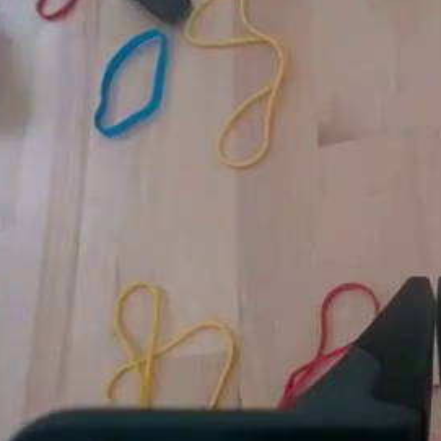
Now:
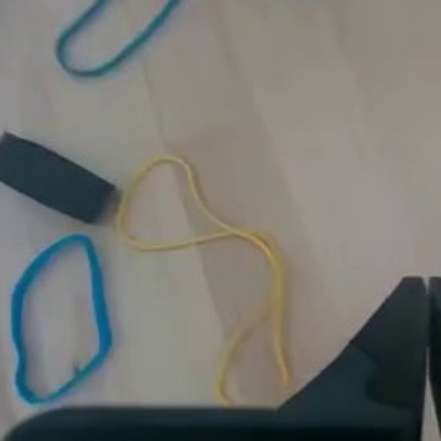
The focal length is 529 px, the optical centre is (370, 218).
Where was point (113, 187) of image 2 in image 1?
[190, 2]
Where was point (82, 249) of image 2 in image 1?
[158, 42]
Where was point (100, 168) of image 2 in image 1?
out of view
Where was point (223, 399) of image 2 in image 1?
[220, 147]
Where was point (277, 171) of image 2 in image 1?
[303, 1]
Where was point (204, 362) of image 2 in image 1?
[215, 121]
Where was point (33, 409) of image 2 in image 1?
[100, 138]
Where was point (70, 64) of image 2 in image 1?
out of view
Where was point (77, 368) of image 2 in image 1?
[134, 115]
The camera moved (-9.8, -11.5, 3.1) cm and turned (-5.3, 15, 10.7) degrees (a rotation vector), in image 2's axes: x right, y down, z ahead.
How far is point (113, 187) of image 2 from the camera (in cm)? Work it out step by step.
In image 1: (190, 2)
Lens distortion: small
With the camera's turn undone = (190, 2) rotated by (5.3, -15, -10.7) degrees = (-49, -37)
Parallax in y = -37 − 187 = -224 px
Pixels from centre = -37 − 218 = -255 px
Depth = (focal length × move down − pixels from centre × move ahead) ÷ parallax = (529 × (-11.5) − (-255) × 3.1) ÷ (-224) = (-6083.5 − (-790.5)) ÷ (-224) = -5293 ÷ (-224) = 23.6 cm
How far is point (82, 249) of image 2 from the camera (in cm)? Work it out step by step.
In image 1: (158, 42)
Lens distortion: small
With the camera's turn undone = (158, 42) rotated by (5.3, -15, -10.7) degrees = (-81, 17)
Parallax in y = 17 − 249 = -232 px
Pixels from centre = 17 − 218 = -201 px
Depth = (focal length × move down − pixels from centre × move ahead) ÷ parallax = (529 × (-11.5) − (-201) × 3.1) ÷ (-232) = (-6083.5 − (-623.1)) ÷ (-232) = -5460.4 ÷ (-232) = 23.5 cm
